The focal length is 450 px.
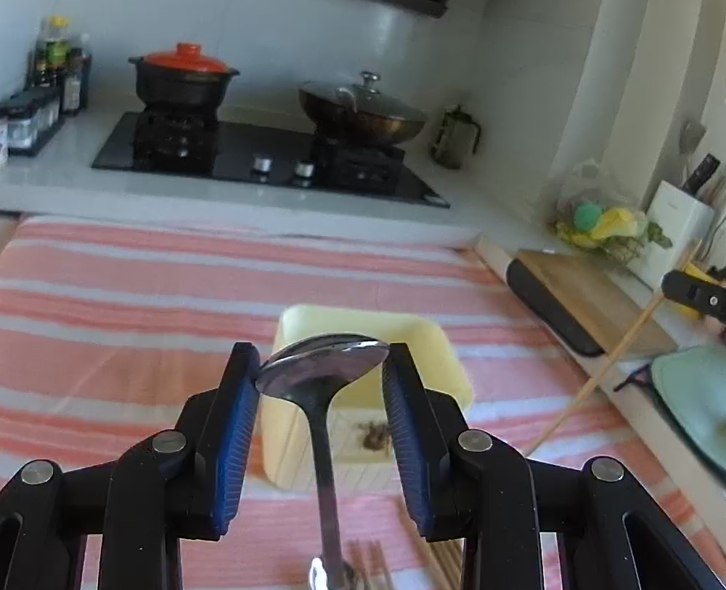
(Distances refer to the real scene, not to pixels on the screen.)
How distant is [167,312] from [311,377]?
1.498 ft

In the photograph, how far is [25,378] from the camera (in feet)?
1.18

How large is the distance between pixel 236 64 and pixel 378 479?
1109 millimetres

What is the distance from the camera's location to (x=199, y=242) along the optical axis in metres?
0.67

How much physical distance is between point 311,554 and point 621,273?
96.6 centimetres

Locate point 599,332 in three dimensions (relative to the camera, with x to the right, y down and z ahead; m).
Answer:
(0.377, 0.068, 0.646)

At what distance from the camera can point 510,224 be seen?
3.339ft

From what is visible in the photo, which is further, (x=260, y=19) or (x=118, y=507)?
(x=260, y=19)

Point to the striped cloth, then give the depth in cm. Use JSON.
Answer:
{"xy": [119, 336], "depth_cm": 46.1}

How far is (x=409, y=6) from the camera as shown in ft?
3.45

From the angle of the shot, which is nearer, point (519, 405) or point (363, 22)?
point (519, 405)

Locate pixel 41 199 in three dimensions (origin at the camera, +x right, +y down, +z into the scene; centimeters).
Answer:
(-52.0, -14.2, 57.9)

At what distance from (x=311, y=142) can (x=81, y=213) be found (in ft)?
2.13

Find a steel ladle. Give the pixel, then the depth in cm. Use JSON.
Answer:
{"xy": [324, 379], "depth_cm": 12.8}

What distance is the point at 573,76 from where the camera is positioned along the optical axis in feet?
3.01

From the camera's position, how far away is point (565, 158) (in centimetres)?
101.1

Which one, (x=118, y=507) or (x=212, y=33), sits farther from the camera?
(x=212, y=33)

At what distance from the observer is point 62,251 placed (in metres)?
0.54

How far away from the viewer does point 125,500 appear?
0.207ft
